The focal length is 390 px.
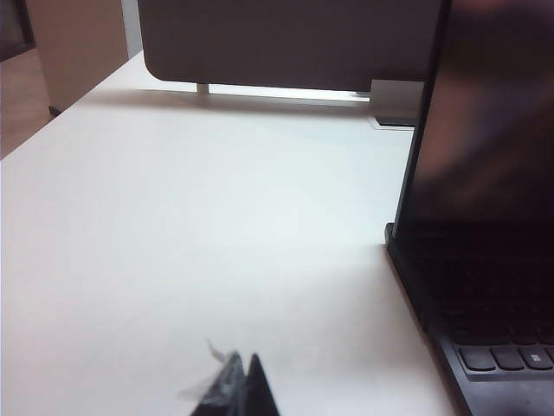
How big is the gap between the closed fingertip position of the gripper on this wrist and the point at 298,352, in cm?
18.2

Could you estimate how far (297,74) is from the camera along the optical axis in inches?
28.67

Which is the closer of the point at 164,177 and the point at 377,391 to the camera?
the point at 377,391

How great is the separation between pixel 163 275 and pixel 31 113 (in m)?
2.529

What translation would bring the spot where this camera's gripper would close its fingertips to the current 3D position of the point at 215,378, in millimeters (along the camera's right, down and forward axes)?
(-34, 68, 152)

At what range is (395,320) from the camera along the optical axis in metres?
0.297

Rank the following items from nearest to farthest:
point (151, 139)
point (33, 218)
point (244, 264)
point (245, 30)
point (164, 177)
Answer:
point (244, 264), point (33, 218), point (164, 177), point (151, 139), point (245, 30)

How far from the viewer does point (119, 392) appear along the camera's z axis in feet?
0.773

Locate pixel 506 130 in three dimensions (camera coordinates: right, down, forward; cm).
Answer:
(17.6, -6.2, 31.3)

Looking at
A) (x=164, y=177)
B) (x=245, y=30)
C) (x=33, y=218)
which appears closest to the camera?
(x=33, y=218)

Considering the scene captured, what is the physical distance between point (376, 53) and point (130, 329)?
2.062 ft

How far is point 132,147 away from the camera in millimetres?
530

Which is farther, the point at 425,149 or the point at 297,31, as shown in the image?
the point at 297,31

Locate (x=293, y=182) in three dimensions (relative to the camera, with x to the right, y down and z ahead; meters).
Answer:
(0.010, -0.032, 0.475)

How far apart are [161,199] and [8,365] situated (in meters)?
0.212

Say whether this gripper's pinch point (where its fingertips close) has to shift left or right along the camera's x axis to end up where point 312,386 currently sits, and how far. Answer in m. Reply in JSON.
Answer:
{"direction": "right", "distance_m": 0.027}

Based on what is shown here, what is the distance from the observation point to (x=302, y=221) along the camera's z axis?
15.87 inches

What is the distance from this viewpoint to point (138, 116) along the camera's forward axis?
2.077ft

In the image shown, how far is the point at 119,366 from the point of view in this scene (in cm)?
25.0

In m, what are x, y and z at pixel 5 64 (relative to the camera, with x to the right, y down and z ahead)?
(-2.296, -1.190, 3.230)

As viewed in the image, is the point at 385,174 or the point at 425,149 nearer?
the point at 425,149

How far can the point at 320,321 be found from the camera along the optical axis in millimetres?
291

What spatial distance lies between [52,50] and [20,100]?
1.992 ft

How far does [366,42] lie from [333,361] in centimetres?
60.0

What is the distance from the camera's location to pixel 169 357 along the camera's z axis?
0.257 metres

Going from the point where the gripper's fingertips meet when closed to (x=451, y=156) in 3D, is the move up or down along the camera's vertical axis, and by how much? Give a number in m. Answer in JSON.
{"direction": "up", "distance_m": 0.081}

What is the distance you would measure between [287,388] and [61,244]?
23.7cm
